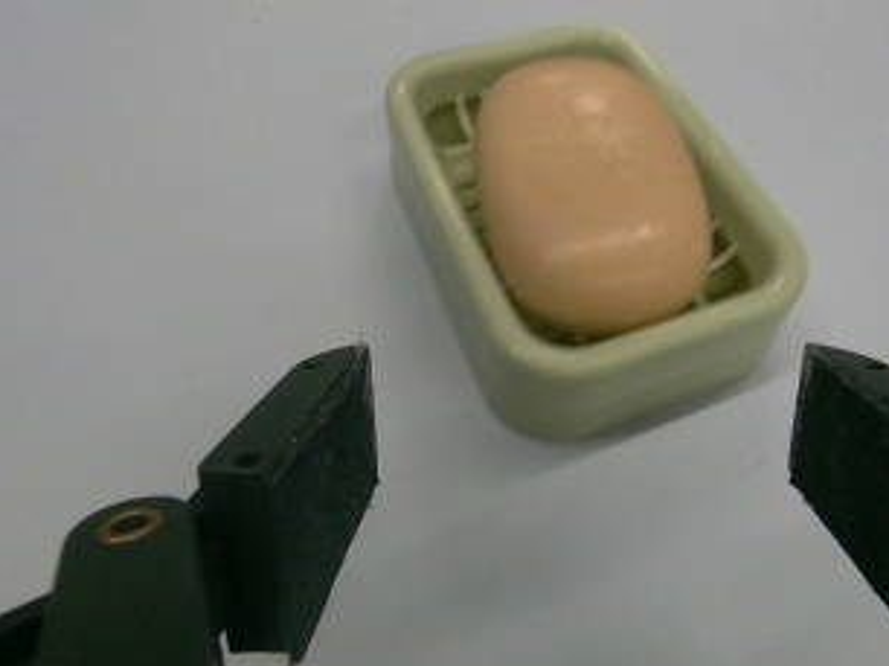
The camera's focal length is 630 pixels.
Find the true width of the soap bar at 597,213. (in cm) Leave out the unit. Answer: 5.4
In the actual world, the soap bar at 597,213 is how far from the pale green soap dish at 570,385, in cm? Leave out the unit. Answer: 4.1
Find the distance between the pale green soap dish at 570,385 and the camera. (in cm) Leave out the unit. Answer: 14.2
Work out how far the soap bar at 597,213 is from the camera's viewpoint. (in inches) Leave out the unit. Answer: 5.9
